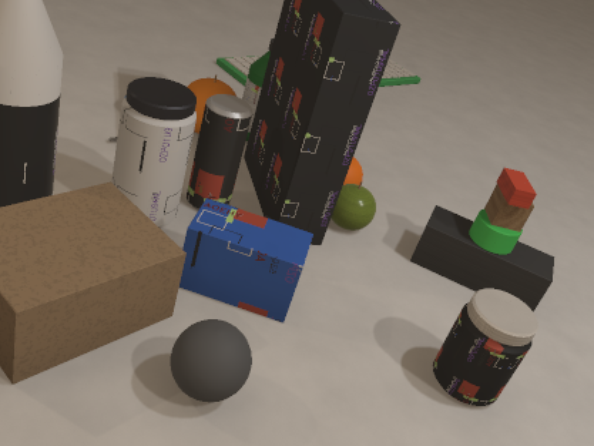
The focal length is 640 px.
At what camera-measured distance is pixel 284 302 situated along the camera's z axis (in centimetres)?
62.8

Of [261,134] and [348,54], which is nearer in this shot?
[348,54]

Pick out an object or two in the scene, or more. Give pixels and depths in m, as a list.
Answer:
- box [244, 260]: 0.610 m
- bottle [14, 77]: 0.534 m
- can [218, 150]: 0.710 m
- cylinder [493, 235]: 0.739 m

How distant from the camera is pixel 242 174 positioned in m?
0.857

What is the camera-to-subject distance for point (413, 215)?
890 mm

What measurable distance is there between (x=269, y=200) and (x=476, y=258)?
25.2cm

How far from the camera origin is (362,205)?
0.780 meters

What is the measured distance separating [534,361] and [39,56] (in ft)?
1.898

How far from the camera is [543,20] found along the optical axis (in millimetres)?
2288

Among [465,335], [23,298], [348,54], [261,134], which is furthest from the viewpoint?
[261,134]

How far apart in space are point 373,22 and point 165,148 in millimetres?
239

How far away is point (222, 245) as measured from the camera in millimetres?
607

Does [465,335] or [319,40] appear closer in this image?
[465,335]

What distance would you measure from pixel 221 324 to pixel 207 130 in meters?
0.260

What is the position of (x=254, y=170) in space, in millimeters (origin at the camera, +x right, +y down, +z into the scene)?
(-56, -69, 841)

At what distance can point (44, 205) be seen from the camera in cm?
56.6

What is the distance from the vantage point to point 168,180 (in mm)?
674

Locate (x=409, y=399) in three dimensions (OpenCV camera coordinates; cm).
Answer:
(10.4, 16.4, 60.4)
